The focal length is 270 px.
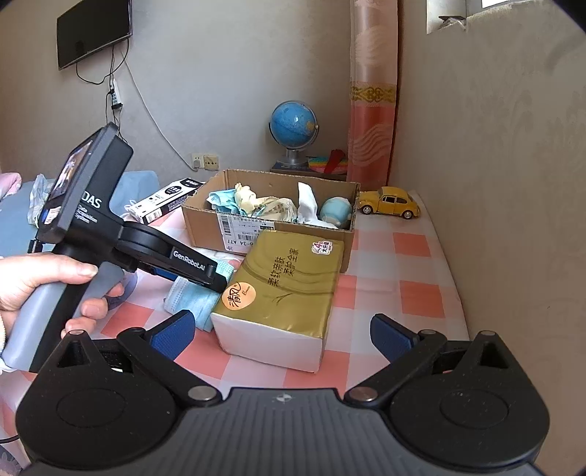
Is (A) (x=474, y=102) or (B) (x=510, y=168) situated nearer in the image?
(B) (x=510, y=168)

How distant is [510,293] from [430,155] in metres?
0.365

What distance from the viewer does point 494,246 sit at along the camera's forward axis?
23.3cm

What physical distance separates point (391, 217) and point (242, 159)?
110.1 cm

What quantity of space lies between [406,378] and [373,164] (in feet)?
2.966

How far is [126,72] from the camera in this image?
1.122 metres

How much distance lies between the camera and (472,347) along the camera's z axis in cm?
6.9

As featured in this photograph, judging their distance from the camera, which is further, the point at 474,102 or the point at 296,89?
the point at 296,89

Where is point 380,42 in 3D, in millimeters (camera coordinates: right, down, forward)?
(288, -635, 610)

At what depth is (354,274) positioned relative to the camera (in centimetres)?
33.9

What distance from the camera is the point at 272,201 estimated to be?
394 millimetres

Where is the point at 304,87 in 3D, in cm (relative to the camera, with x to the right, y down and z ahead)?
(8.8, -76.1, 110.0)

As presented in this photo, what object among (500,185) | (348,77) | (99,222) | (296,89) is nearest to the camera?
(99,222)

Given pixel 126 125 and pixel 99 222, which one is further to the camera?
pixel 126 125

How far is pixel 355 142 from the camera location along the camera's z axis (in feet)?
2.703

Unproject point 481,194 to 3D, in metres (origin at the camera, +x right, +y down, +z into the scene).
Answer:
(0.240, -0.069, 0.266)

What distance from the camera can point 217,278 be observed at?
0.244 metres

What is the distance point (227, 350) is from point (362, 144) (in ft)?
2.585

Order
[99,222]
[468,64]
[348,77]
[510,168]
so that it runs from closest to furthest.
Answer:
[99,222] → [510,168] → [468,64] → [348,77]

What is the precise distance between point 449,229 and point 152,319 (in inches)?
16.87

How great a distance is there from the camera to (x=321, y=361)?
23.7 centimetres

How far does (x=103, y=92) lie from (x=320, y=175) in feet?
4.774

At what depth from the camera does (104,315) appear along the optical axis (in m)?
0.178
